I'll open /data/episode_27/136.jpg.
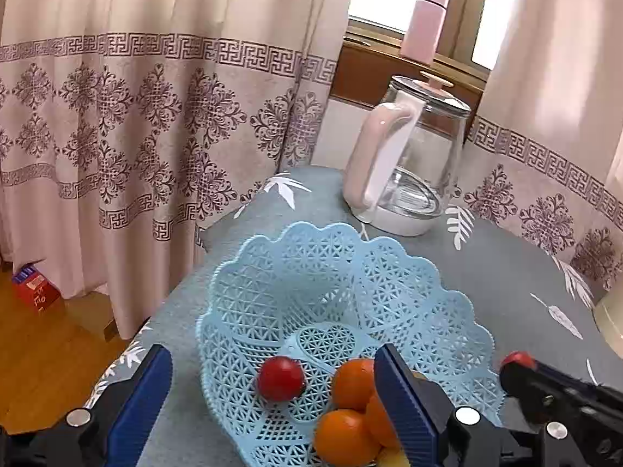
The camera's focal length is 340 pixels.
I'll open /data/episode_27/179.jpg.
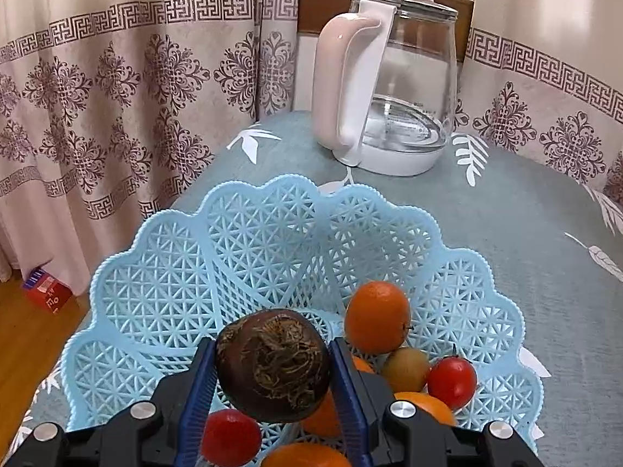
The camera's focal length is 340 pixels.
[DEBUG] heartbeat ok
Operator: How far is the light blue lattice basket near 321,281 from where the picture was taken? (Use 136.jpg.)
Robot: Its depth is about 27.1 cm.
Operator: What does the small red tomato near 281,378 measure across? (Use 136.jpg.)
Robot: 3.0 cm
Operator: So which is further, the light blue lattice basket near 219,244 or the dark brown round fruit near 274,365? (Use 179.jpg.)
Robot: The light blue lattice basket is the more distant one.
